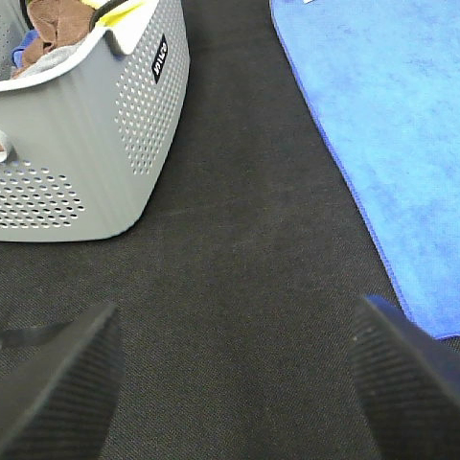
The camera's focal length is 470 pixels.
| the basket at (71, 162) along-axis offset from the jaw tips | 25 centimetres |
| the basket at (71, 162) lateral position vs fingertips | left 12 centimetres |
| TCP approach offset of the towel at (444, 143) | 38 centimetres |
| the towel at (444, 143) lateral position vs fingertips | right 22 centimetres |
